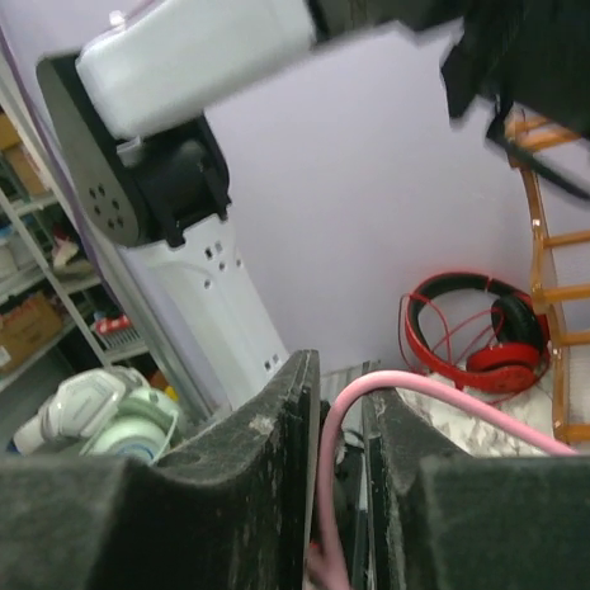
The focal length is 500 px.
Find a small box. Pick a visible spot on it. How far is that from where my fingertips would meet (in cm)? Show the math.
Where the fingertips would meet: pixel (342, 373), depth ≈ 14.9 cm
Small box: pixel (4, 343), depth ≈ 199.9 cm
Ahead = object depth − fingertip depth = 199.9 − 14.9 = 185.0 cm
Right of the fingertips ≈ -144.8 cm
Down from the fingertips ≈ 12.3 cm
Total distance = √(ahead² + right² + down²) = √(185.0² + (-144.8)² + 12.3²) = 235.3 cm
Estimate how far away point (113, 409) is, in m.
0.752
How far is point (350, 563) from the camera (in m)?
0.469
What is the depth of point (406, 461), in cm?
7.2
